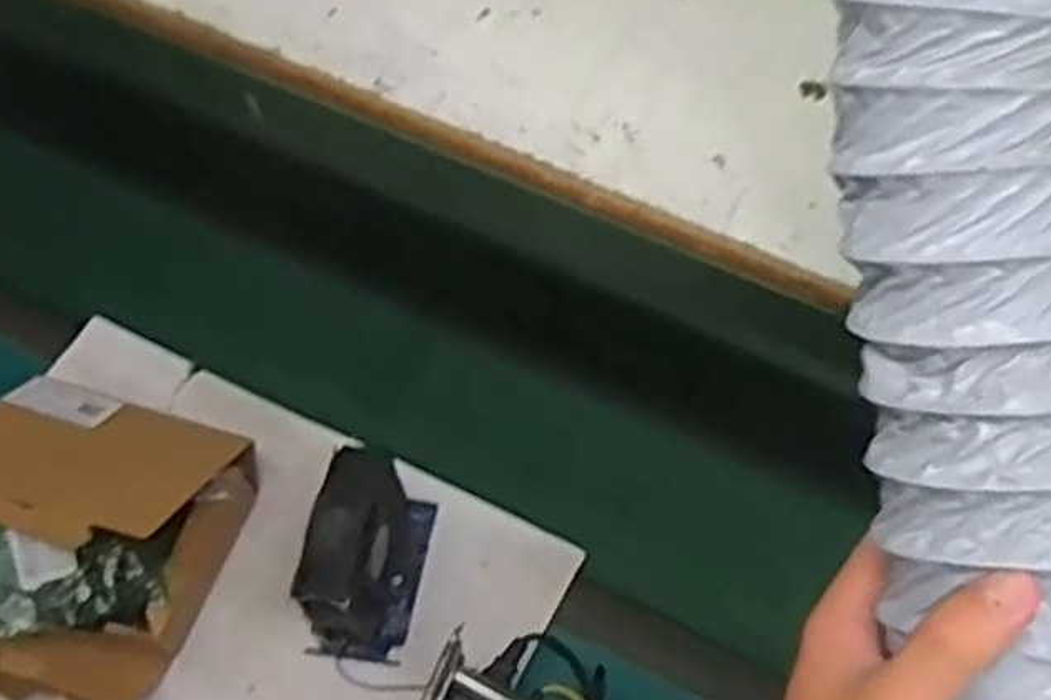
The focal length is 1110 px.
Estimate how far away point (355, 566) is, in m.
0.806
